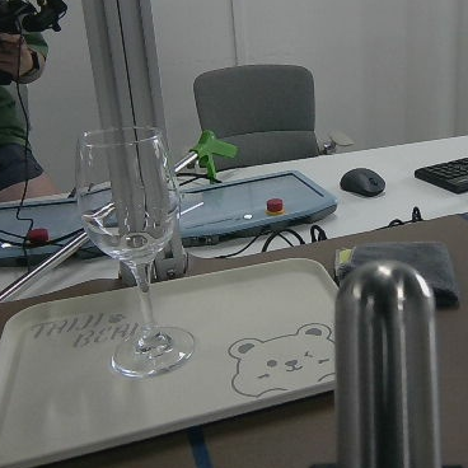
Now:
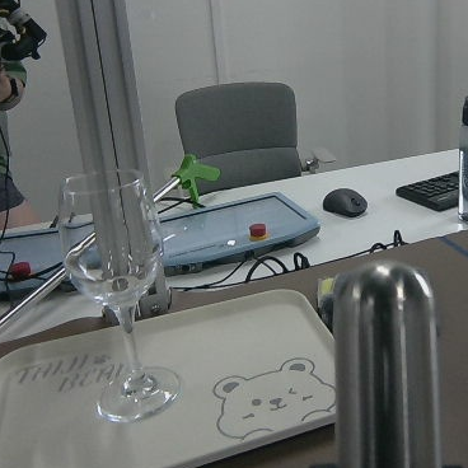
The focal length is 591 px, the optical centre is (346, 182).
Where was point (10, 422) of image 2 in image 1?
[24, 374]
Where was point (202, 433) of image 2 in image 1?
[217, 390]
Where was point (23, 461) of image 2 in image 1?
[36, 410]
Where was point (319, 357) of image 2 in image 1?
hidden
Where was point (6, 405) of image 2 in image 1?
[21, 357]
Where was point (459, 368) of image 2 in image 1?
out of view
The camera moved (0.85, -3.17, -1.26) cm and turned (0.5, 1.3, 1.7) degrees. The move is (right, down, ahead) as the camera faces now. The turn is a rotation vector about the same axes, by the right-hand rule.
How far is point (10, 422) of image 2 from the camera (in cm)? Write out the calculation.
Same point in image 1: (24, 374)
Lens distortion: small
Corrected for the turn = (24, 374) rotated by (-0.5, -1.3, -1.7) degrees = (11, 392)
Shift in y = 392 - 422 = -30 px
Pixels from centre = 392 - 182 = 210 px
Depth = (focal length × move down - pixels from centre × move ahead) / shift = (591 × (-3.17) - 210 × (-1.26)) / (-30) = (-1873.47 - (-264.6)) / (-30) = -1608.87 / (-30) = 53.6 cm
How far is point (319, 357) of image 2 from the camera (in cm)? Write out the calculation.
Same point in image 1: hidden, so can't triangulate
Depth ≈ 61.3 cm
